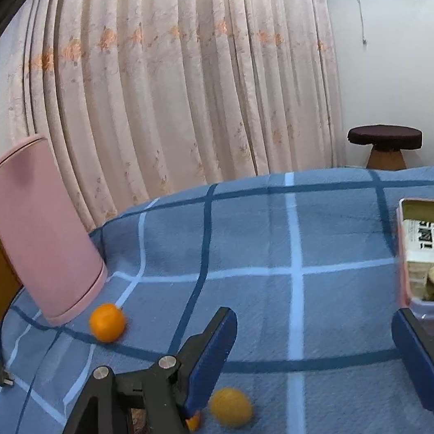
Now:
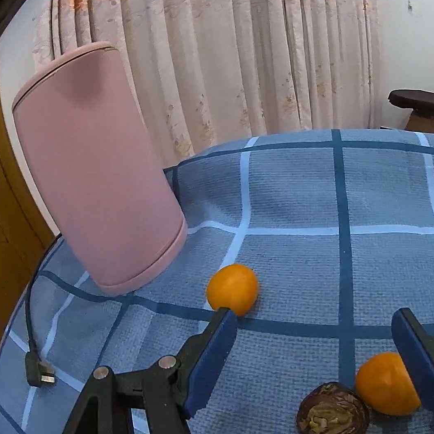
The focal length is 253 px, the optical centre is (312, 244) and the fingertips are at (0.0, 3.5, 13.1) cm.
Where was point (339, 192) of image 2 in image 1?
[205, 242]
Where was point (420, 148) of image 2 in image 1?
[284, 188]
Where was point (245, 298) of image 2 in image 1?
[110, 329]
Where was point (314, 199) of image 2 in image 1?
[185, 250]
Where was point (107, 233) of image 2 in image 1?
[45, 278]
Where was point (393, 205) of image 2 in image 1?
[249, 249]
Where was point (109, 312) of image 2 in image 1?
[49, 338]
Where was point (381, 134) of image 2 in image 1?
[248, 182]
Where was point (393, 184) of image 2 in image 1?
[252, 228]
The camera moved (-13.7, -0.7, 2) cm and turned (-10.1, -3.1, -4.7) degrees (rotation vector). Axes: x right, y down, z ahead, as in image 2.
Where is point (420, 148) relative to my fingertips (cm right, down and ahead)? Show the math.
Same point in image 1: (284, 188)
Lens distortion: too large to triangulate
Depth by eye ≈ 26.0 cm
Right of the camera ≈ 12.6 cm
Down from the camera ≈ -11.2 cm
From the fingertips = (right, down, depth) - fingertips = (12.6, -11.2, 26.0) - (0.0, 3.5, 13.1) = (12.6, -14.7, 12.9) cm
If I closed now, would that point be between the fingertips? no
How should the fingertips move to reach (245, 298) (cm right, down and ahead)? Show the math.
Same point in image 1: (110, 329)
Lens distortion: too large to triangulate
Depth by eye ≈ 16.9 cm
Right of the camera ≈ -4.7 cm
Down from the camera ≈ 3.8 cm
From the fingertips = (right, down, depth) - fingertips = (-4.7, 3.8, 16.9) - (0.0, 3.5, 13.1) = (-4.7, 0.3, 3.8) cm
If I closed now, would that point be between the fingertips? no
